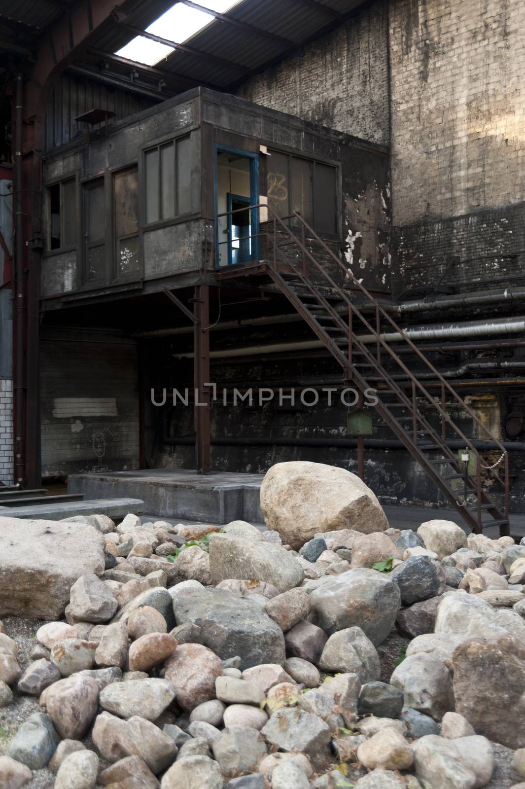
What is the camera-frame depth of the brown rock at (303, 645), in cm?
477.7
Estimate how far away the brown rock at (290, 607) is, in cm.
482.8
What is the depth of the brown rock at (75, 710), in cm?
390.2
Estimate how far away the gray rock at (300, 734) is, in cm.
373.0
